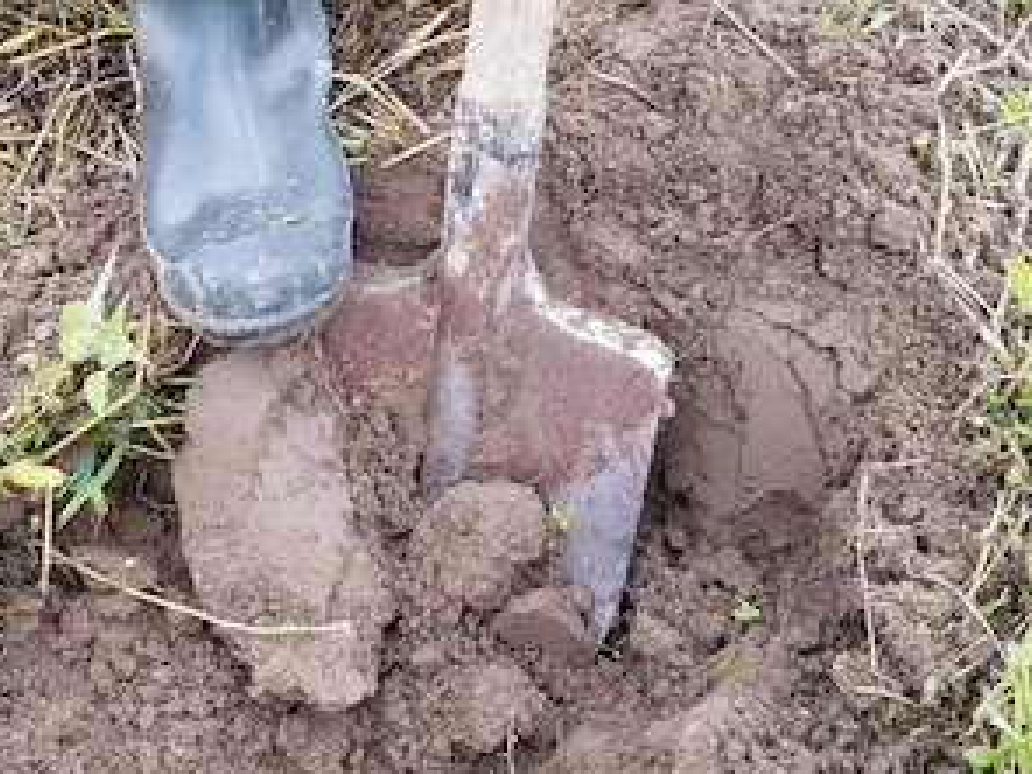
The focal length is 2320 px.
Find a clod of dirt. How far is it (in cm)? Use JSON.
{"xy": [281, 530], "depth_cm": 127.7}
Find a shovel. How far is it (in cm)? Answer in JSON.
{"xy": [481, 274], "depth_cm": 131.7}
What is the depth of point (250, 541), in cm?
127.5
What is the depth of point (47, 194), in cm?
140.3
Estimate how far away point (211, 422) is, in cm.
130.0
